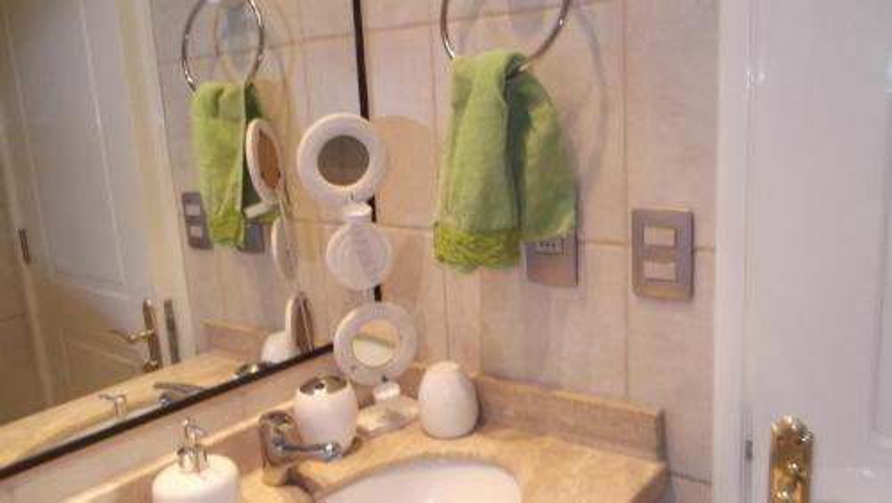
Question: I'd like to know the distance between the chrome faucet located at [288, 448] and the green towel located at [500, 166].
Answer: The straight-line distance between the chrome faucet located at [288, 448] and the green towel located at [500, 166] is 0.46 m.

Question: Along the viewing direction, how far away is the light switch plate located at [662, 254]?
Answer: In this image, the depth of the light switch plate located at [662, 254] is roughly 1.34 m.

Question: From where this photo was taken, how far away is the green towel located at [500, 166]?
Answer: Measured from the camera, the green towel located at [500, 166] is 1.32 m away.

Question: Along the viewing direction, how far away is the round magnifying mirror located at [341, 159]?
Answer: In camera coordinates, the round magnifying mirror located at [341, 159] has a depth of 1.57 m.

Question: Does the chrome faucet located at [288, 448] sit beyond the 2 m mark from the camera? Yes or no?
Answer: no

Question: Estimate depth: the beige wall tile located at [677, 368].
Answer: The beige wall tile located at [677, 368] lies at roughly 1.37 m from the camera.

